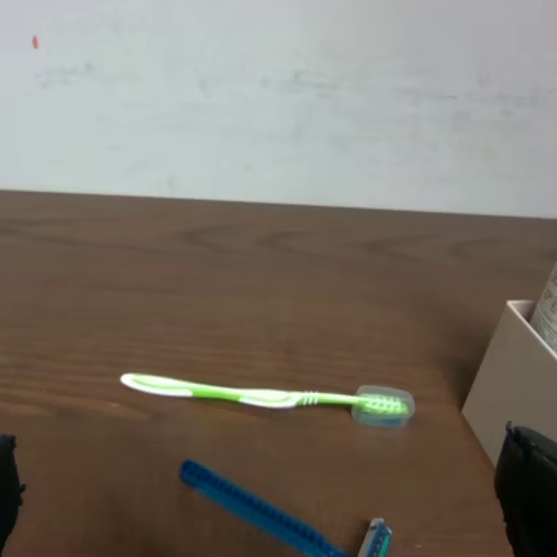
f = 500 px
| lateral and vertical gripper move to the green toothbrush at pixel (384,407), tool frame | 8.5 cm right, 13.8 cm down |
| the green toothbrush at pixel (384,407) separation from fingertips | 23.9 cm |
